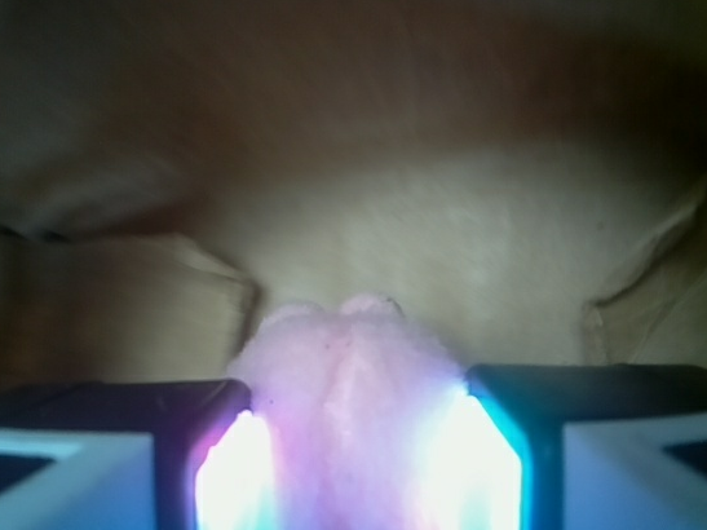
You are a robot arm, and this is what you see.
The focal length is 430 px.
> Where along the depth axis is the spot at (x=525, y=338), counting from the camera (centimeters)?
11.5 cm
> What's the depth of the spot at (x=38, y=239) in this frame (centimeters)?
16.0 cm
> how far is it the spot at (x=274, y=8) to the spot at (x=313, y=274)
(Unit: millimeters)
75 mm
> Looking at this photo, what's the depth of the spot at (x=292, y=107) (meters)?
0.126 m
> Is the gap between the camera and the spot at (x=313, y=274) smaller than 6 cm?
no
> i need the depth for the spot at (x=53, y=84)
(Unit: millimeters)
101 mm
